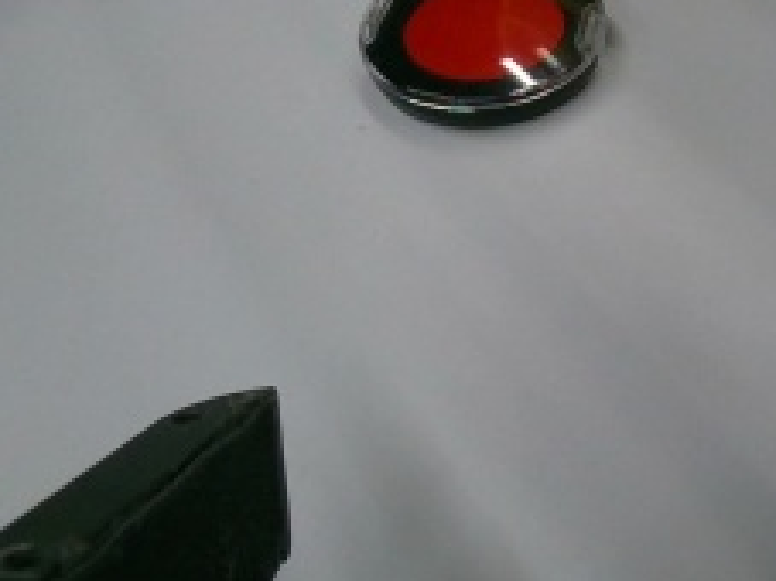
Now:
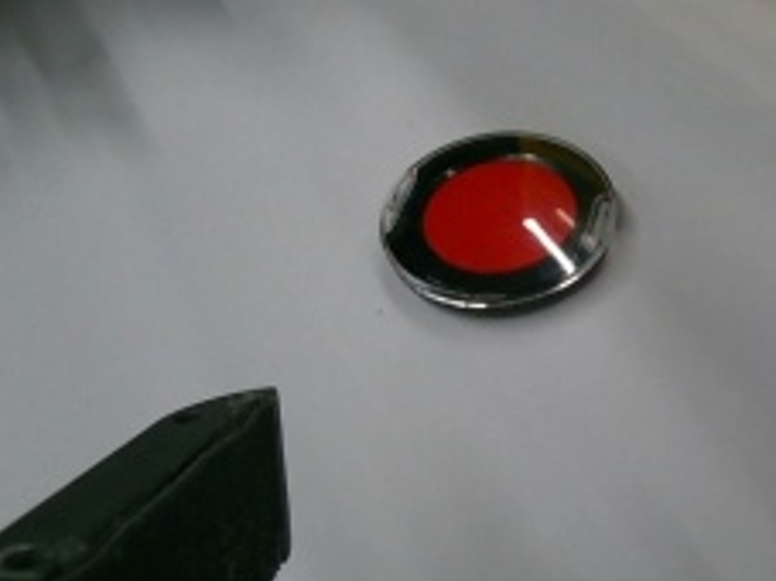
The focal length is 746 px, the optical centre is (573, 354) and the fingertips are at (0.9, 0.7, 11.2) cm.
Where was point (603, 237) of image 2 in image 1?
[592, 45]
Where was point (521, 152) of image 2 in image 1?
out of view
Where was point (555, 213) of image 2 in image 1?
[541, 30]
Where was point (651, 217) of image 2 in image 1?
[642, 38]
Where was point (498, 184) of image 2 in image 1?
[483, 3]
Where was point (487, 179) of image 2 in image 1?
out of view
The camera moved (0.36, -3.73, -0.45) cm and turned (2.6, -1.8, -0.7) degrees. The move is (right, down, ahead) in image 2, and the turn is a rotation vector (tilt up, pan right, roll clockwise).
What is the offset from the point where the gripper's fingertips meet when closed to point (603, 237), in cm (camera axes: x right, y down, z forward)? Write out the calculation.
In image 1: (592, 45)
Lens distortion: small
Without the rotation = (592, 45) rotated by (-2.6, 1.8, 0.7) degrees = (618, 84)
Parallax in y = 84 - 237 = -153 px
Pixels from centre = 84 - 354 = -270 px
Depth = (focal length · move down - pixels from centre · move ahead) / parallax = (746 · (-3.73) - (-270) · (-0.45)) / (-153) = (-2782.58 - 121.5) / (-153) = -2904.08 / (-153) = 19.0 cm
Right of the camera = (x - centre x) · depth / focal length = (603 - 573) · 19.0 / 746 = 0.8 cm
Down from the camera = (y - centre y) · depth / focal length = (237 - 354) · 19.0 / 746 = -3.0 cm
Offset = (right, down, depth) - fingertips = (0.8, -3.0, 19.0) - (0.9, 0.7, 11.2) = (-0.1, -3.7, 7.8) cm
Between the fingers? no
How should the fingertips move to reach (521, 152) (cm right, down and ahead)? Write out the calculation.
In image 1: out of view, so can't triangulate
Depth by eye ≈ 20.7 cm
Right of the camera = (x - centre x) · depth / focal length = (521 - 573) · 20.7 / 746 = -1.4 cm
Down from the camera = (y - centre y) · depth / focal length = (152 - 354) · 20.7 / 746 = -5.6 cm
Offset = (right, down, depth) - fingertips = (-1.4, -5.6, 20.7) - (0.9, 0.7, 11.2) = (-2.3, -6.3, 9.5) cm
Between the fingers? no
